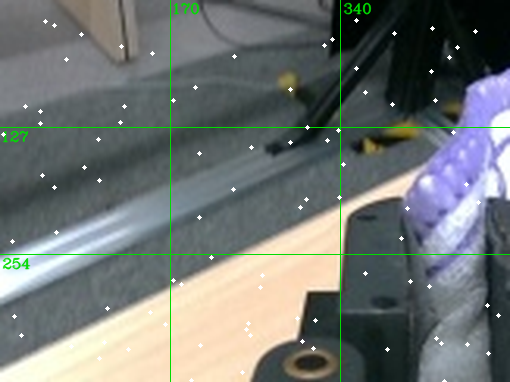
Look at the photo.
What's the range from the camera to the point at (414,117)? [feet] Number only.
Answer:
5.0
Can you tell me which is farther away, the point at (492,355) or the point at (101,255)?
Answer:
point at (101,255)
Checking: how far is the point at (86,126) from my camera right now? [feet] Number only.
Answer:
4.8
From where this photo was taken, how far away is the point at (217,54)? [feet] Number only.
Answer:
5.5
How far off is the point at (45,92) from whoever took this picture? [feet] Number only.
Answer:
5.1
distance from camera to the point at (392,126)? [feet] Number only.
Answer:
4.9
